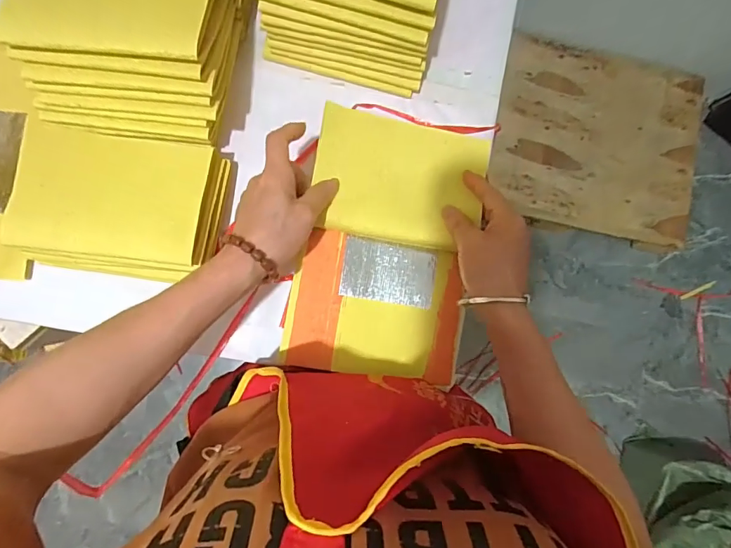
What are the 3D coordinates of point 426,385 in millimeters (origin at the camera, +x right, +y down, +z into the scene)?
(50, 91, 362)

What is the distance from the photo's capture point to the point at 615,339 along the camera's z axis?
1.396m

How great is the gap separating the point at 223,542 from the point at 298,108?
0.412 metres

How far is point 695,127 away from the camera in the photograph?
1.371 meters

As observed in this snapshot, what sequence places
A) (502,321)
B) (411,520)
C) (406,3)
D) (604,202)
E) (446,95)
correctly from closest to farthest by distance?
(411,520)
(502,321)
(406,3)
(446,95)
(604,202)

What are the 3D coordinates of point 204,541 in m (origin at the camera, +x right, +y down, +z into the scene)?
(-0.063, 0.104, 0.173)

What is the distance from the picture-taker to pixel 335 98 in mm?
476

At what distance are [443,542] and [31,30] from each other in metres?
0.453

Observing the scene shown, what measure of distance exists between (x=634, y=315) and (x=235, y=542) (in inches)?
60.56

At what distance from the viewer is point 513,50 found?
133.6cm

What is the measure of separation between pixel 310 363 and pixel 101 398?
0.551 ft

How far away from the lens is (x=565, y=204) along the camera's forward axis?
4.361 ft

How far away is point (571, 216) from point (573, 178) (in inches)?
4.71

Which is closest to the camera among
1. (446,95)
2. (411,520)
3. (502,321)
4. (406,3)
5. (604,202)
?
(411,520)

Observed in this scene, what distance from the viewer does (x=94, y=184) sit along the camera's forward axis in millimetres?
398

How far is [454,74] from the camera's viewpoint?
481mm

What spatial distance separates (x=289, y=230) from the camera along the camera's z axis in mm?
340

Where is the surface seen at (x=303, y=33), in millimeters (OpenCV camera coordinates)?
(-59, -231, 425)

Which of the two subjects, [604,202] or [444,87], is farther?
[604,202]

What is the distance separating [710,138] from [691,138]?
1.111 feet

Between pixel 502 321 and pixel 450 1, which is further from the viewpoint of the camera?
pixel 450 1

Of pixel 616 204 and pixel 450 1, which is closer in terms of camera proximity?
pixel 450 1

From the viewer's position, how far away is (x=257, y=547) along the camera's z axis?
0.171 metres
